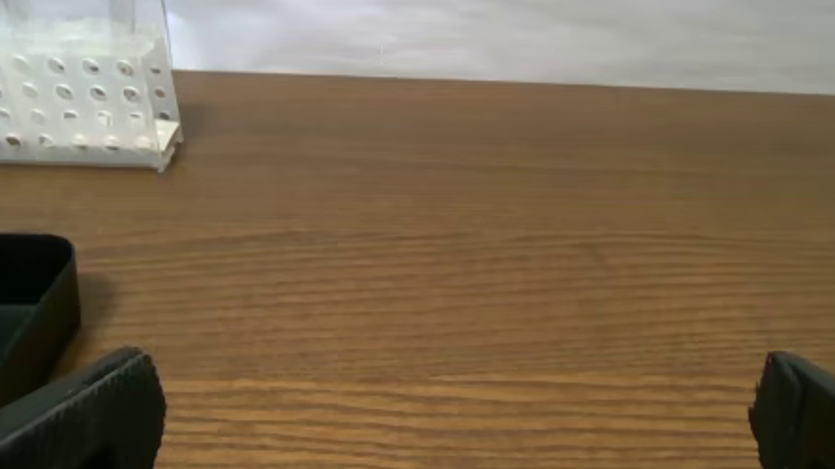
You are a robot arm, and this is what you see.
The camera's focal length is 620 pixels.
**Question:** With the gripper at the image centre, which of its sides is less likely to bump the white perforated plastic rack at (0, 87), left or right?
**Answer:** right

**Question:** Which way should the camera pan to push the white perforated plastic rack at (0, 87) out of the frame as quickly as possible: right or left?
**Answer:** right

